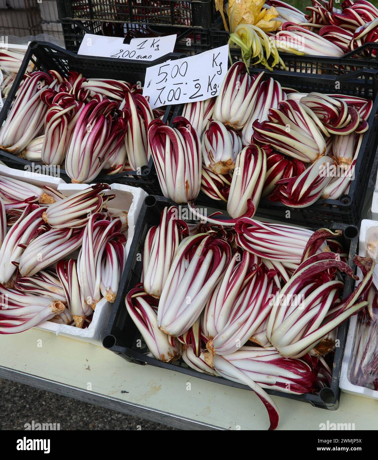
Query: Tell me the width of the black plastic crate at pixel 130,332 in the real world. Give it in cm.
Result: 39.9 cm
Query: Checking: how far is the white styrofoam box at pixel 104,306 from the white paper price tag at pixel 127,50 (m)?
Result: 0.632 m
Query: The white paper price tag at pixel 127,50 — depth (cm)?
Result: 150.4 cm
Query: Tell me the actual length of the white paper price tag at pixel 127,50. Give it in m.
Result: 0.213 m
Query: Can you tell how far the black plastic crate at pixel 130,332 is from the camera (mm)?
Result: 1204 mm
